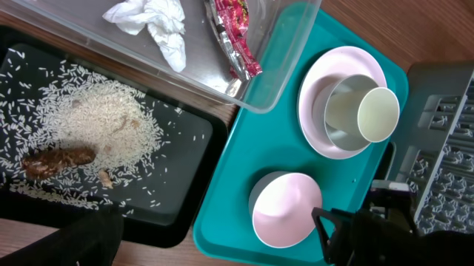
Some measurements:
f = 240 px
Input: I need to line up with the cup at pixel (363, 110). How far sideways in mm? Roughly is fine. Format: JSON Count right as positive.
Output: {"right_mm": 167}
Input: I need to line up with the tissue at pixel (158, 14). How far sideways in mm? Roughly is fine. Format: JSON Use signs: + is right.
Output: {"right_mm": -81}
Input: I need to line up with the white plate at pixel (346, 61). How far sideways in mm? Roughly is fine. Format: JSON Positive means right.
Output: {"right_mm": 180}
Input: I need to line up with the small pink bowl at pixel (285, 194). How far sideways in mm? Roughly is fine. Format: JSON Positive means right.
Output: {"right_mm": 80}
